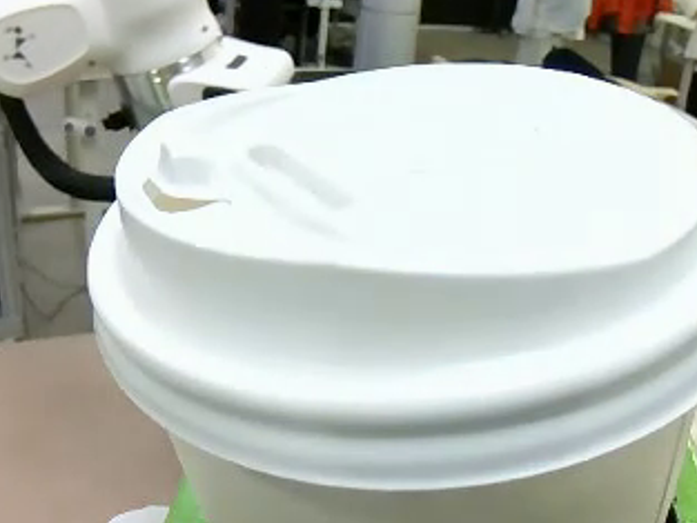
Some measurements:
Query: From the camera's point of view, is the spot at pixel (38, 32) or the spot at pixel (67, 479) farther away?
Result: the spot at pixel (67, 479)
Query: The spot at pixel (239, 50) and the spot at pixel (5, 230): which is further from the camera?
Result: the spot at pixel (5, 230)
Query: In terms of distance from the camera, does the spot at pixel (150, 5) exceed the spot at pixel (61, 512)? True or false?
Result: false
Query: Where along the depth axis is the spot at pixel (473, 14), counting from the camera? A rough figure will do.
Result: ~726 centimetres
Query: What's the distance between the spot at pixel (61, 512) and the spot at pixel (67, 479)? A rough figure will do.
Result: ~5 centimetres
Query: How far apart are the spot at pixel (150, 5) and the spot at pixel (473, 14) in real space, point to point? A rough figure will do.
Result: ~718 centimetres
